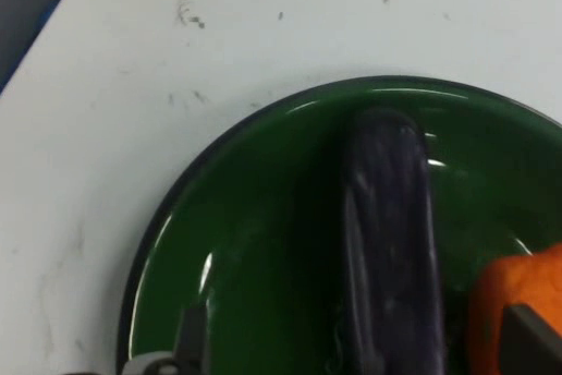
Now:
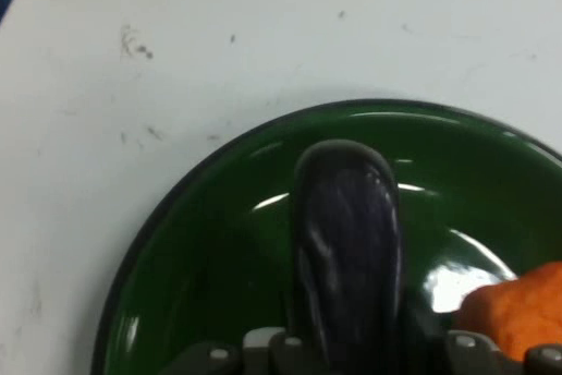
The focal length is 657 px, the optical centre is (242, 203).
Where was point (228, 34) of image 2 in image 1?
[276, 11]
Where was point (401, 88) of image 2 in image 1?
[439, 74]
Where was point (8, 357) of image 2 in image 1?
[48, 287]
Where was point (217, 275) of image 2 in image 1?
[246, 231]
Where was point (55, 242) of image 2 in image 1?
[99, 188]
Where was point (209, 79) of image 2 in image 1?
[255, 51]
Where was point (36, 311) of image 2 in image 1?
[77, 248]
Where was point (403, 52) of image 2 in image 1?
[444, 40]
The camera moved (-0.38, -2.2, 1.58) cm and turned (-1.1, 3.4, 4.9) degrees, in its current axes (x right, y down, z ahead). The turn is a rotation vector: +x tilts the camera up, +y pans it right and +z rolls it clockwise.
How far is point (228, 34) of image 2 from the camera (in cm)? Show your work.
Same point in image 1: (276, 11)
Lens distortion: small
With the camera's turn undone = (276, 11) rotated by (1.1, -3.4, -4.9) degrees = (220, -3)
Parallax in y = -3 - 34 = -37 px
Pixels from centre = -3 - 203 = -206 px
Depth = (focal length × move down - pixels from centre × move ahead) / parallax = (657 × (-2.2) - (-206) × 1.58) / (-37) = (-1445.4 - (-325.48)) / (-37) = -1119.92 / (-37) = 30.3 cm
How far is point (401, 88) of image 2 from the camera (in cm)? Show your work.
Same point in image 1: (439, 74)
Lens distortion: small
With the camera's turn undone = (439, 74) rotated by (1.1, -3.4, -4.9) degrees = (386, 48)
Parallax in y = 48 - 88 = -40 px
Pixels from centre = 48 - 203 = -155 px
Depth = (focal length × move down - pixels from centre × move ahead) / parallax = (657 × (-2.2) - (-155) × 1.58) / (-40) = (-1445.4 - (-244.9)) / (-40) = -1200.5 / (-40) = 30.0 cm
